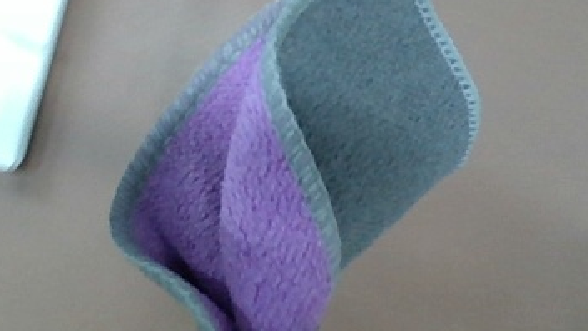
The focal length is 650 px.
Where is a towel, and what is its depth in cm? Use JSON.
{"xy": [334, 109], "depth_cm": 14.9}
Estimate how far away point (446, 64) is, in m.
0.150
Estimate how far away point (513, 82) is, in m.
0.423
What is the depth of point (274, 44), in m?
0.140
